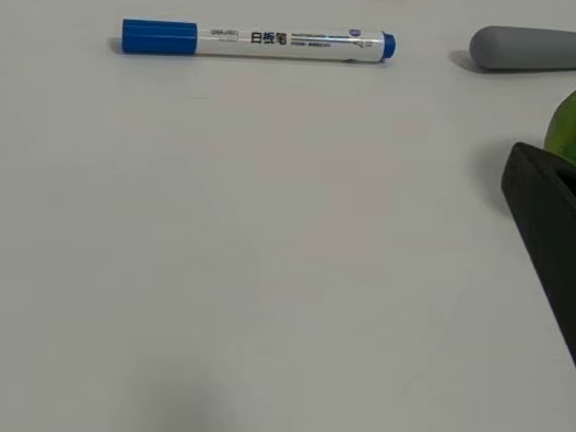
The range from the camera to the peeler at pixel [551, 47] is 39.7 centimetres.
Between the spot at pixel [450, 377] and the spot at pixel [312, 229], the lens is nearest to the spot at pixel [450, 377].
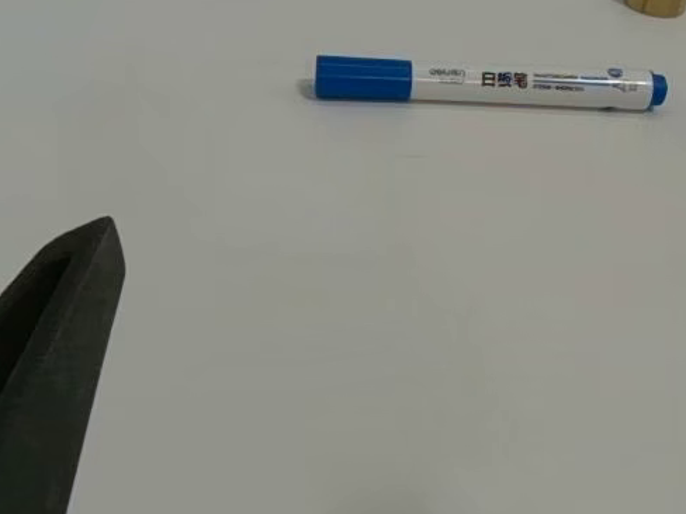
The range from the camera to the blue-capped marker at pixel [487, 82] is 36.1 centimetres.
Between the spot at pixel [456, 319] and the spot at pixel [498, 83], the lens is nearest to the spot at pixel [456, 319].
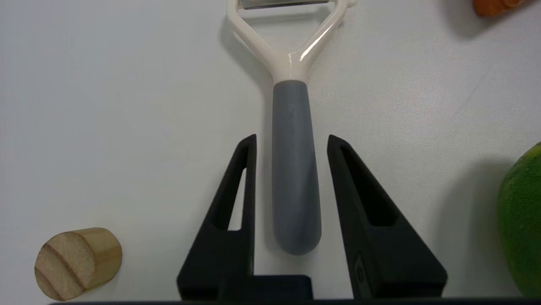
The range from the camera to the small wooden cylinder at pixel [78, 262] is 13.3 centimetres.
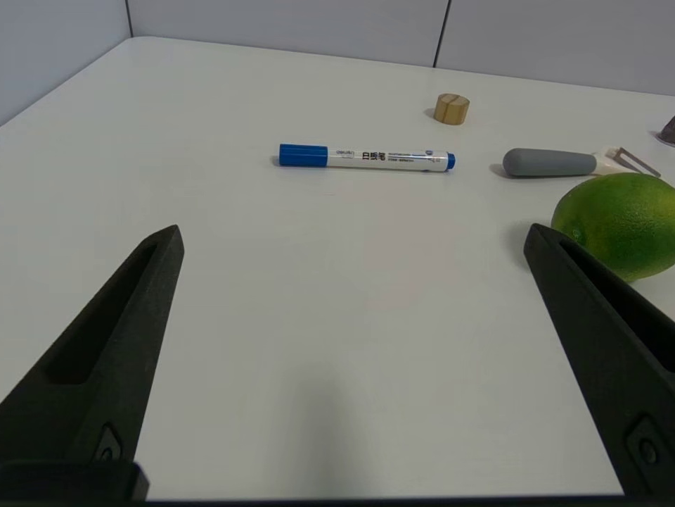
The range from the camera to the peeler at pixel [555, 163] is 38.3 centimetres.
